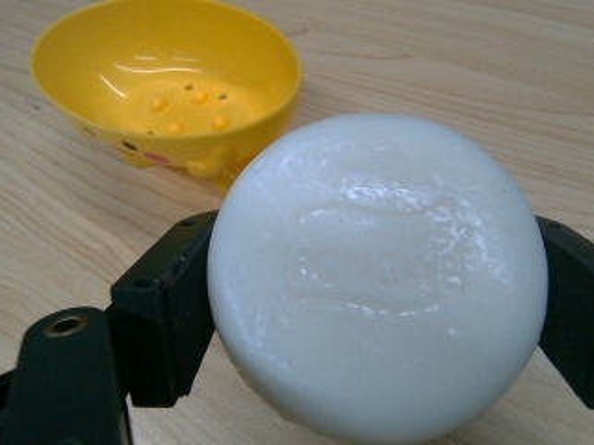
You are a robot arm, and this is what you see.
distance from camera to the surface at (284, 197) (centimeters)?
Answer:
7.5 centimeters.
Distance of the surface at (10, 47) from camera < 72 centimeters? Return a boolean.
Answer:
true
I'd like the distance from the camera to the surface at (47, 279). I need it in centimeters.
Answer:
Estimated at 19.6 centimeters.
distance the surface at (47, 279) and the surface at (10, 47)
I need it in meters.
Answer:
Just about 0.190 meters.
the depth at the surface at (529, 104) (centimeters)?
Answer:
Its depth is about 19.1 centimeters.
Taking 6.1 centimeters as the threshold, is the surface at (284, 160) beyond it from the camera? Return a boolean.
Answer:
true
